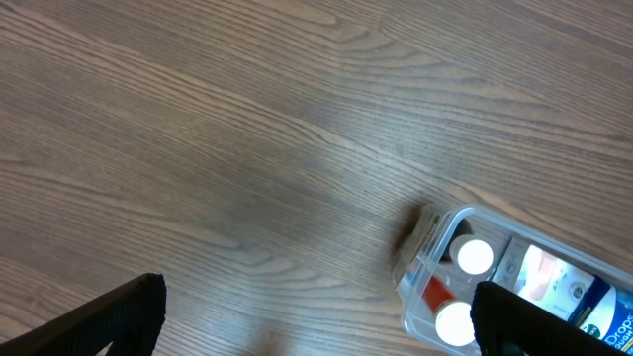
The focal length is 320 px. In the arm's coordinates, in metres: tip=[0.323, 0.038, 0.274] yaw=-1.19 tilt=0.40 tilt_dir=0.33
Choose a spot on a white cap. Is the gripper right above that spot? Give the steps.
White cap: at (453, 322)
Going straight down, the gripper lands at: (311, 193)
Gap right in the picture: about 0.108 m
Gap up in the picture: about -0.083 m
Picture right, in the arm's axes = (cos(yaw), sin(yaw)) = (cos(-1.19), sin(-1.19)) = (0.372, -0.928)
Picture up, in the arm's axes = (-sin(yaw), cos(yaw)) = (0.928, 0.372)
Move = gap right * picture right + gap up * picture up = 0.108 * (0.372, -0.928) + (-0.083) * (0.928, 0.372) = (-0.037, -0.131) m
New position = tip + move = (0.323, 0.038) + (-0.037, -0.131) = (0.286, -0.093) m
Length of the move = sqrt((-0.037)^2 + (-0.131)^2) = 0.136 m
Lined up (within 0.02 m)? 0.136 >= 0.02, so no
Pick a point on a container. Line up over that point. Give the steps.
Container: at (422, 263)
Going straight down, the gripper lands at: (311, 193)
Gap right in the picture: about 0.101 m
Gap up in the picture: about -0.054 m
Picture right, in the arm's axes = (cos(yaw), sin(yaw)) = (cos(-1.19), sin(-1.19)) = (0.372, -0.928)
Picture up, in the arm's axes = (-sin(yaw), cos(yaw)) = (0.928, 0.372)
Move = gap right * picture right + gap up * picture up = 0.101 * (0.372, -0.928) + (-0.054) * (0.928, 0.372) = (-0.013, -0.114) m
New position = tip + move = (0.323, 0.038) + (-0.013, -0.114) = (0.310, -0.076) m
Length of the move = sqrt((-0.013)^2 + (-0.114)^2) = 0.115 m
Already lined up (within 0.02 m)? 0.115 >= 0.02, so no
